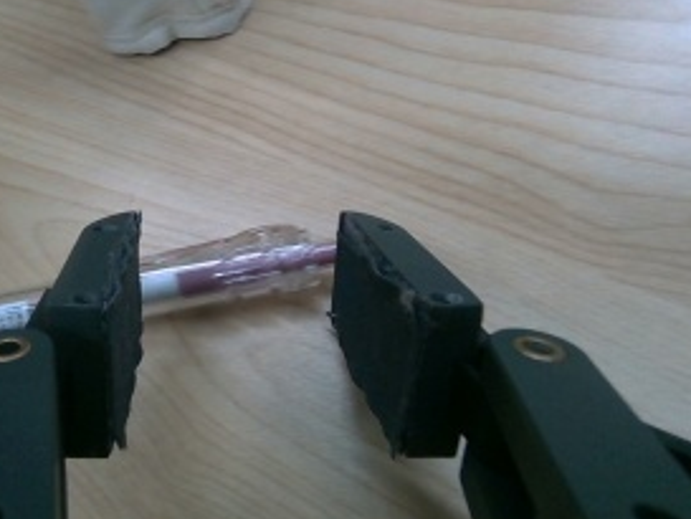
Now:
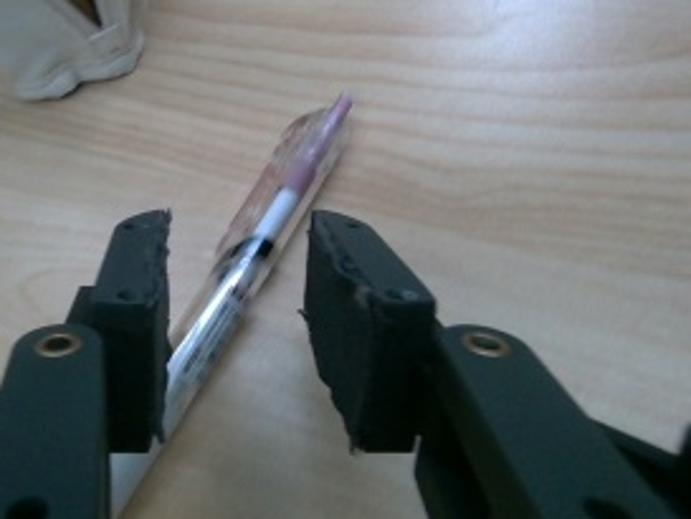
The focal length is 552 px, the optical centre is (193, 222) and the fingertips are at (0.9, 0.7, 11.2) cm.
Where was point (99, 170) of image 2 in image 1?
[179, 138]
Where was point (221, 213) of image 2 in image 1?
[303, 204]
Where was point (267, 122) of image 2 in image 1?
[377, 105]
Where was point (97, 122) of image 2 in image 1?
[185, 85]
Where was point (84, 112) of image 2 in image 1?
[174, 73]
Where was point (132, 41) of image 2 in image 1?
out of view
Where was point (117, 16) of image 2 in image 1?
out of view
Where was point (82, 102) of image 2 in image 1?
[173, 61]
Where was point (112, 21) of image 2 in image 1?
out of view
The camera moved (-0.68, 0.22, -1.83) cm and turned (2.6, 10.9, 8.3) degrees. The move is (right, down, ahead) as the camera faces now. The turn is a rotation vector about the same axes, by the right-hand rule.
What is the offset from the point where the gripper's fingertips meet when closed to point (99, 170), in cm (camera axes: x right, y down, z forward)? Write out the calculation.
In image 1: (179, 138)
Lens distortion: small
With the camera's turn undone = (179, 138) rotated by (-2.6, -10.9, -8.3) degrees = (62, 172)
Shift in x = 62 − 99 = -37 px
Pixels from centre = 62 − 193 = -131 px
Depth = (focal length × move right − pixels from centre × move ahead) ÷ shift = (552 × (-0.68) − (-131) × (-1.83)) ÷ (-37) = (-375.36 − 239.73) ÷ (-37) = -615.09 ÷ (-37) = 16.6 cm
Right of the camera = (x − centre x) × depth ÷ focal length = (99 − 193) × 16.6 ÷ 552 = -2.8 cm
Down from the camera = (y − centre y) × depth ÷ focal length = (170 − 222) × 16.6 ÷ 552 = -1.6 cm
Offset = (right, down, depth) − fingertips = (-2.8, -1.6, 16.6) − (0.9, 0.7, 11.2) = (-3.7, -2.3, 5.4) cm
Between the fingers? no
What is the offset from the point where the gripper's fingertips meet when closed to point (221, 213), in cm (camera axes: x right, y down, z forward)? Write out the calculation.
In image 1: (303, 204)
Lens distortion: small
With the camera's turn undone = (303, 204) rotated by (-2.6, -10.9, -8.3) degrees = (195, 221)
Shift in x = 195 − 221 = -26 px
Pixels from centre = 195 − 193 = 2 px
Depth = (focal length × move right − pixels from centre × move ahead) ÷ shift = (552 × (-0.68) − 2 × (-1.83)) ÷ (-26) = (-375.36 − (-3.66)) ÷ (-26) = -371.7 ÷ (-26) = 14.3 cm
Right of the camera = (x − centre x) × depth ÷ focal length = (221 − 193) × 14.3 ÷ 552 = 0.7 cm
Down from the camera = (y − centre y) × depth ÷ focal length = (213 − 222) × 14.3 ÷ 552 = -0.2 cm
Offset = (right, down, depth) − fingertips = (0.7, -0.2, 14.3) − (0.9, 0.7, 11.2) = (-0.2, -0.9, 3.1) cm
Between the fingers? no
